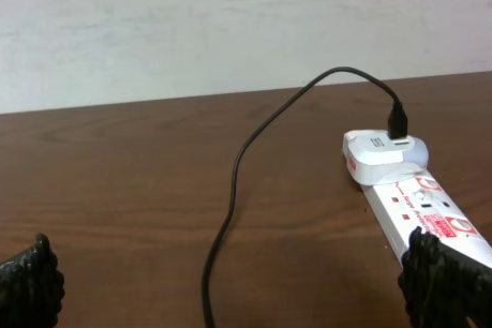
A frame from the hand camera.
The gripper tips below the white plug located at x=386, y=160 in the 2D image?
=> yes
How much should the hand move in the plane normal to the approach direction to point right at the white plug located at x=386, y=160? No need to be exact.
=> right by 15 cm and down by 7 cm
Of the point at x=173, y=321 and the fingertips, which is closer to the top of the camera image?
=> the fingertips
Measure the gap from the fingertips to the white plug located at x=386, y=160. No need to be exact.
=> 27 cm
